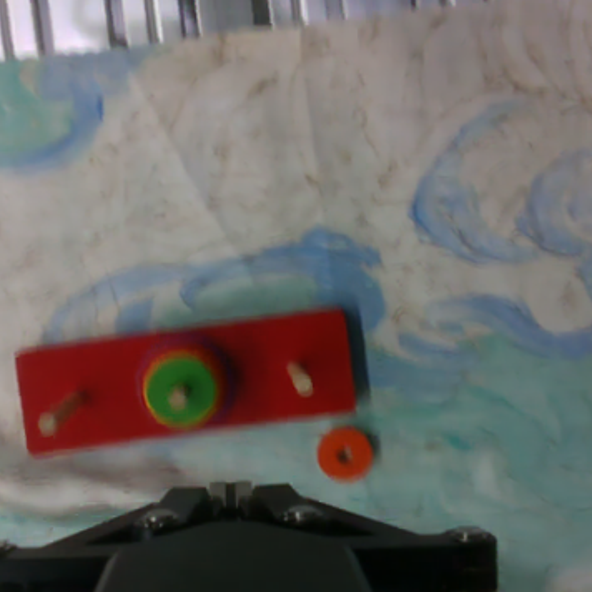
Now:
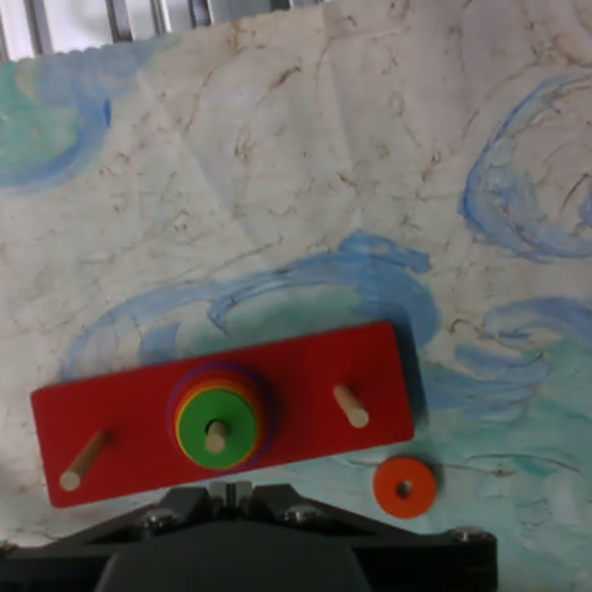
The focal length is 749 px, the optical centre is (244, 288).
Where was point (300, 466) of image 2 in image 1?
[253, 431]
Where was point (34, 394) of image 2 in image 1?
[18, 356]
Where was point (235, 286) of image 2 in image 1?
[206, 269]
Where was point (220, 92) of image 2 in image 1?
[202, 94]
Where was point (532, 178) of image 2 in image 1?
[476, 190]
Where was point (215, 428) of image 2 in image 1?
[178, 391]
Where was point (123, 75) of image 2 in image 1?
[117, 77]
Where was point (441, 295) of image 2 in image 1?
[388, 288]
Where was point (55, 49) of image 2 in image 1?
[57, 50]
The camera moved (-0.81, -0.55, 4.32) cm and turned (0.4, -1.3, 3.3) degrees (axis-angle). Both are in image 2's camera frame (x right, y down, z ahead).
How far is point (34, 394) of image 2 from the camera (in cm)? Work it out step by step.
Same point in image 1: (18, 356)
Lens distortion: small
With the camera's turn undone = (18, 356) rotated by (-0.4, 1.3, -3.3) degrees = (41, 373)
Shift in y = 373 - 394 = -21 px
Pixels from centre = 373 - 288 = 85 px
Depth = (focal length * move down - pixels from centre * move ahead) / shift = (749 * (-0.55) - 85 * 4.32) / (-21) = (-411.95 - 367.2) / (-21) = -779.15 / (-21) = 37.1 cm
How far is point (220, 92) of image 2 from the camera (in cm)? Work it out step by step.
Same point in image 1: (202, 94)
Lens distortion: small
With the camera's turn undone = (202, 94) rotated by (-0.4, 1.3, -3.3) degrees = (208, 102)
Shift in x = 208 - 220 = -12 px
Pixels from centre = 208 - 244 = -36 px
Depth = (focal length * move right - pixels from centre * move ahead) / shift = (749 * (-0.81) - (-36) * 4.32) / (-12) = (-606.69 - (-155.52)) / (-12) = -451.17 / (-12) = 37.6 cm
